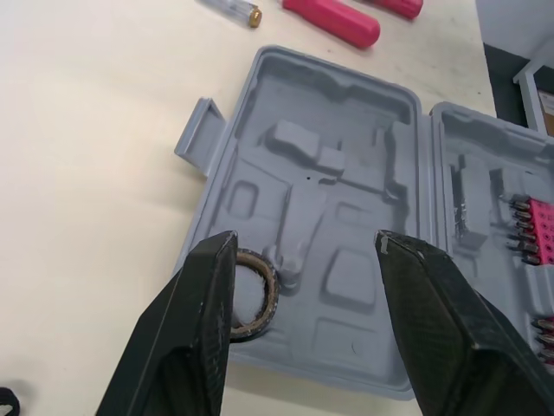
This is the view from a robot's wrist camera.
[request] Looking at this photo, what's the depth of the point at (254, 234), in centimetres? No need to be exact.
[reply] Roughly 17 centimetres.
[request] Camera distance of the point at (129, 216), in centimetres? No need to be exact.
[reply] Around 18 centimetres.
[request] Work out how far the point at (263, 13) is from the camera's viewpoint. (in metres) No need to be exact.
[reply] About 0.28 metres from the camera.
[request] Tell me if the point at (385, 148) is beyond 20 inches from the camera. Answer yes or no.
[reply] No.
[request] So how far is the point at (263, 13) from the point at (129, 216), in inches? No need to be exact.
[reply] ~8 inches
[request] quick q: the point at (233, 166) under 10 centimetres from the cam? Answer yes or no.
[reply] No.
